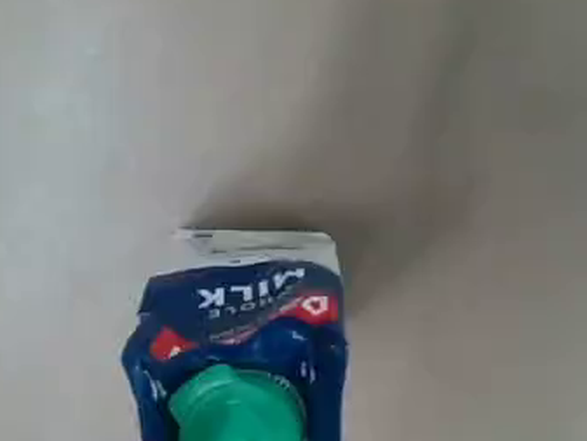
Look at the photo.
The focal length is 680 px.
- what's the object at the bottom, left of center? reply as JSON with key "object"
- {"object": "milk carton"}
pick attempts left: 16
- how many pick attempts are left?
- There are 16 pick attempts left.
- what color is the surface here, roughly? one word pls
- Gray
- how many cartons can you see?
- There is one carton.
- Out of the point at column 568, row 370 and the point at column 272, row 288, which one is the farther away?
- That would be the point at column 568, row 370.
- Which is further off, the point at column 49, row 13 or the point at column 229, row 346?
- I'd go with the point at column 49, row 13.
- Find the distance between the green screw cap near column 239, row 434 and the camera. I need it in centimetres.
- Roughly 16.4 cm from the viewpoint.
